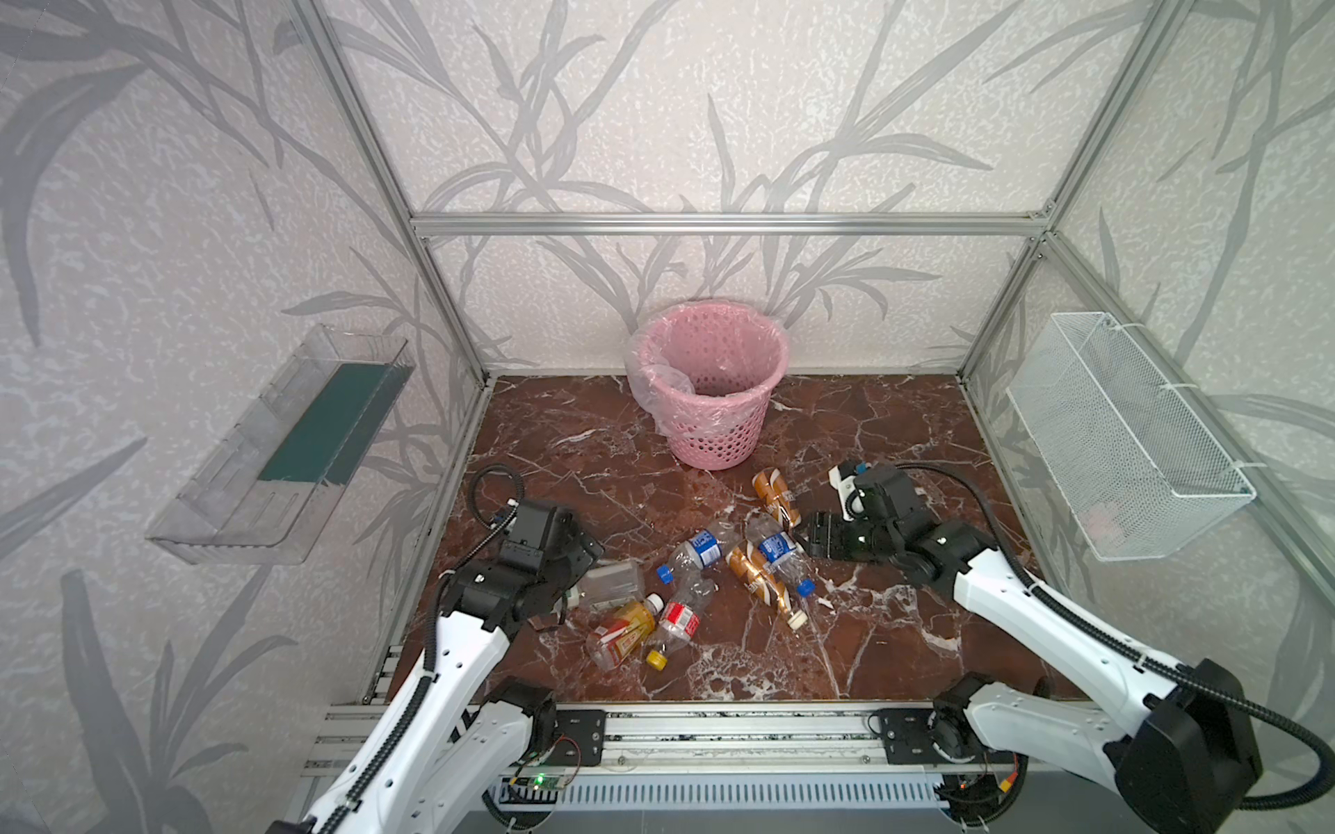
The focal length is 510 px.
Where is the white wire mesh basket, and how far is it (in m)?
(1113, 468), 0.817 m
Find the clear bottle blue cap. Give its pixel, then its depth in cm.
(703, 550), 89.0 cm
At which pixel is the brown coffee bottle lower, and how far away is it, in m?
(743, 559), 0.873 m
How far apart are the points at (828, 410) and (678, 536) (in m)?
0.464
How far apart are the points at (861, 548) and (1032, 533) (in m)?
0.559
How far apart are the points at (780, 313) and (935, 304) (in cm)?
34.6
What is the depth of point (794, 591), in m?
0.891
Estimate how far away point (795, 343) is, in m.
1.226
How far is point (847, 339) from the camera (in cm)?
122.4
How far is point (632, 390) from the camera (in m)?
0.943
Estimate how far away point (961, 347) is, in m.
1.238
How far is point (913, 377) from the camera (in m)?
1.249
